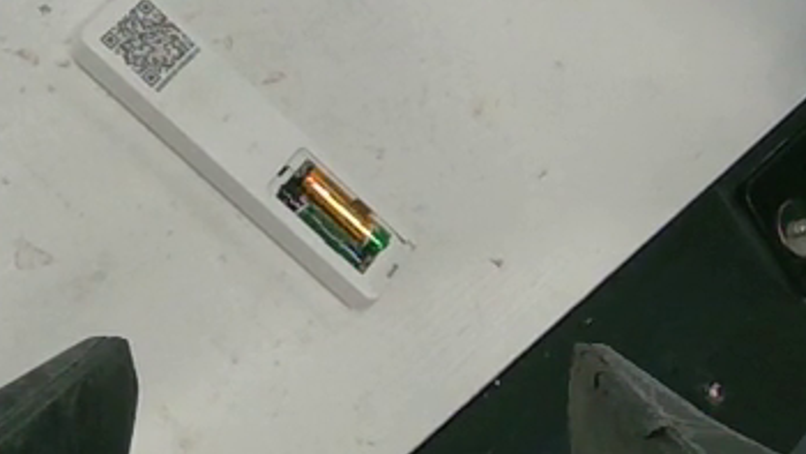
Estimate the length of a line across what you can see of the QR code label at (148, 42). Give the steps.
Real size ≈ 2.7 cm
Opposite edges: (124, 19), (177, 70)
Size in pixels = √((177 − 124)² + (70 − 19)²) = 74 px
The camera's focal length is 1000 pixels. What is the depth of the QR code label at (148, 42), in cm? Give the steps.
Depth = focal length × real size ÷ size in pixels = 1000 × 2.7 ÷ 74 = 36.5 cm
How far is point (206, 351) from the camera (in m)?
0.376
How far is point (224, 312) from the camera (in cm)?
38.3
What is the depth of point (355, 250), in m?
0.390
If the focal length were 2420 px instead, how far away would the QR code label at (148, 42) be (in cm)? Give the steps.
Depth = focal length × real size ÷ size in pixels = 2420 × 2.7 ÷ 74 = 88.3 cm
